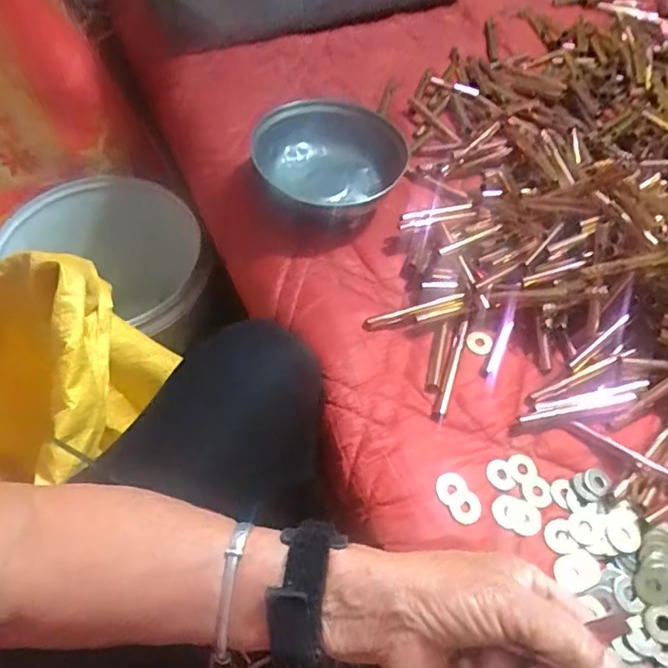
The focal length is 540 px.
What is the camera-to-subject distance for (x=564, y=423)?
0.411 metres

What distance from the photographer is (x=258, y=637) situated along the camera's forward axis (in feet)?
0.909

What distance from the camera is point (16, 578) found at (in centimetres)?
25.9

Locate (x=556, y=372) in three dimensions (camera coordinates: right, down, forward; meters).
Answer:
(0.178, 0.031, 0.435)

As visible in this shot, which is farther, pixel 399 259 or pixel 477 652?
pixel 399 259

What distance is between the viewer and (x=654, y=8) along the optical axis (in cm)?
79.6

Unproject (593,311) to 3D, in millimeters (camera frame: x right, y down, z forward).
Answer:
(208, -18, 434)

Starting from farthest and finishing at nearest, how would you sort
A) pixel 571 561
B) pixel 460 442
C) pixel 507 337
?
pixel 507 337 → pixel 460 442 → pixel 571 561

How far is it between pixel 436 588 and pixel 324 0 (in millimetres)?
648

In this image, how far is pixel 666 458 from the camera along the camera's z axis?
0.404 meters

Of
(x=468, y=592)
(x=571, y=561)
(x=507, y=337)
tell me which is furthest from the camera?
(x=507, y=337)

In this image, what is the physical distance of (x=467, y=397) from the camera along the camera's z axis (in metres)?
0.421

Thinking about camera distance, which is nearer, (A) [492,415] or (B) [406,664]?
(B) [406,664]

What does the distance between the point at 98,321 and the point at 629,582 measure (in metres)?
0.460

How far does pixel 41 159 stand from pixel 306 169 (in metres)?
0.434

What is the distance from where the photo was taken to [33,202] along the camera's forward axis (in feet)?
2.545

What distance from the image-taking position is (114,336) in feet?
1.649

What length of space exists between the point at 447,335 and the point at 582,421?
0.121m

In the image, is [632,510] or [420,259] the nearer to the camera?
[632,510]

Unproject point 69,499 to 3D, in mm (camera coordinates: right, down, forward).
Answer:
(-144, 90, 296)

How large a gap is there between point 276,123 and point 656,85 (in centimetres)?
44.5

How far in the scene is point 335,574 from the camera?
27.4 centimetres

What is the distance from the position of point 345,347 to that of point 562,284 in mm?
182
